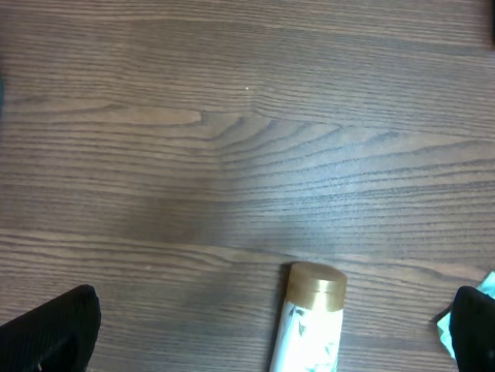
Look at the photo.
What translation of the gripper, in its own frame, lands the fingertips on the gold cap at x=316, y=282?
right by 3.6 cm, down by 10.9 cm and forward by 13.0 cm

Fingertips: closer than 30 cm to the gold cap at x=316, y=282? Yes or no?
yes

